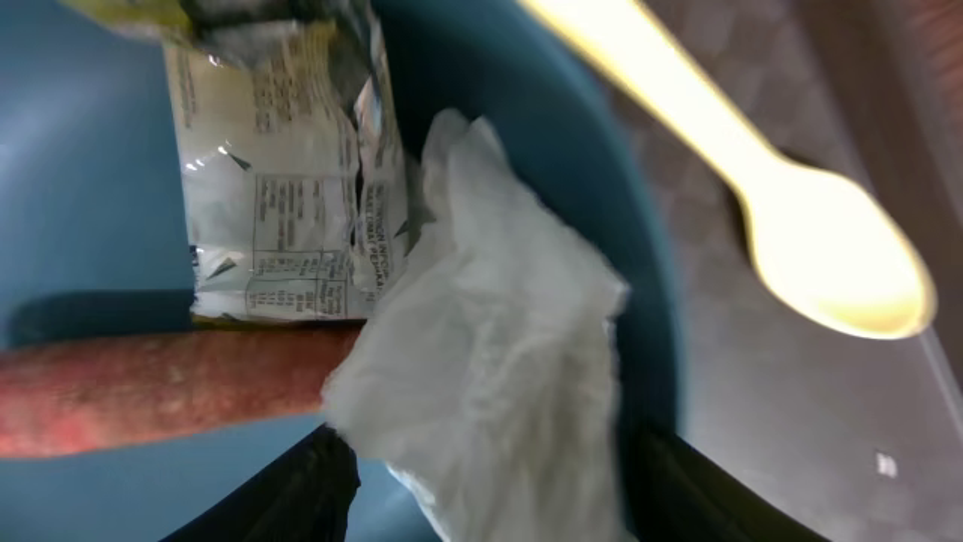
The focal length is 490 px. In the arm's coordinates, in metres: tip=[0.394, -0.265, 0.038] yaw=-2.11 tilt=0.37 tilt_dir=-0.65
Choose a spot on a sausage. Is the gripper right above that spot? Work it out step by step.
Sausage: at (98, 393)
Spot straight below the gripper: (479, 445)
Offset right in the picture ≈ -0.084 m
Offset up in the picture ≈ 0.004 m
Picture right, in the arm's axes = (cos(yaw), sin(yaw)) = (cos(-2.11), sin(-2.11)) = (-0.513, -0.858)
Picture up, in the arm's axes = (-sin(yaw), cos(yaw)) = (0.858, -0.513)
Move = offset right × picture right + offset up × picture up = -0.084 × (-0.513, -0.858) + 0.004 × (0.858, -0.513) = (0.047, 0.070) m
Goal = tip + move = (0.394, -0.265) + (0.047, 0.070) = (0.441, -0.195) m
Length of the move = √(0.047² + 0.070²) = 0.084 m
Lined up (within 0.02 m)? 0.084 ≥ 0.02, so no
